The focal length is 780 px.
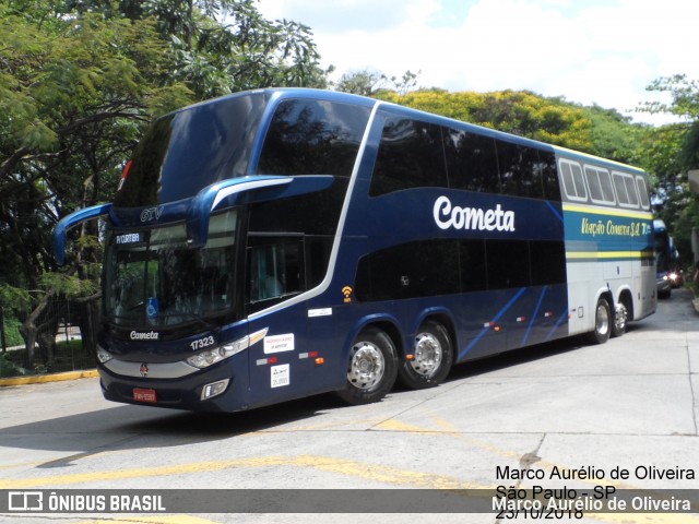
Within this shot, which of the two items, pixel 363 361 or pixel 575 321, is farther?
pixel 575 321

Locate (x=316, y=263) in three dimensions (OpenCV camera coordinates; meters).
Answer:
(-0.42, 0.02, 9.82)

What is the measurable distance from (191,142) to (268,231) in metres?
1.49

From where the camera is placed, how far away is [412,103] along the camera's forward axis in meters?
40.9

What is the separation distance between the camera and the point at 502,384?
465 inches

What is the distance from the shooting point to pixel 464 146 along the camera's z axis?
1283 cm

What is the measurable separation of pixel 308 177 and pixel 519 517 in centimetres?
541

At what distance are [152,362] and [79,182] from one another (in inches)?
560

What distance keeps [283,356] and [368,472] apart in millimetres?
2634

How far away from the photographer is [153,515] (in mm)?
6051

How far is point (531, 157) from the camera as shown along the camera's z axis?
1484 cm

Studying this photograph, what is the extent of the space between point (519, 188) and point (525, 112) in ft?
90.9

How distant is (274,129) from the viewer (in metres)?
9.41

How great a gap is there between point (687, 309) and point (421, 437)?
22530mm

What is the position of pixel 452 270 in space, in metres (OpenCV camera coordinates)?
(1.62, 0.13, 12.33)

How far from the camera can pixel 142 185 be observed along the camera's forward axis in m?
9.77

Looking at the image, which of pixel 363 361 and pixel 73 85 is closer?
pixel 363 361

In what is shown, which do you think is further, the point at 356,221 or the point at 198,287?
the point at 356,221

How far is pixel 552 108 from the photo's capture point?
133 ft

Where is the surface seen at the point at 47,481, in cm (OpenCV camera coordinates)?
(-284, 207, 736)

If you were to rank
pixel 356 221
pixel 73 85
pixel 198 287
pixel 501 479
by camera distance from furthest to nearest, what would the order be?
pixel 73 85
pixel 356 221
pixel 198 287
pixel 501 479

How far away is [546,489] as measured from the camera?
20.1ft

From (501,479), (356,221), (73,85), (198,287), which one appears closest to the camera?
(501,479)
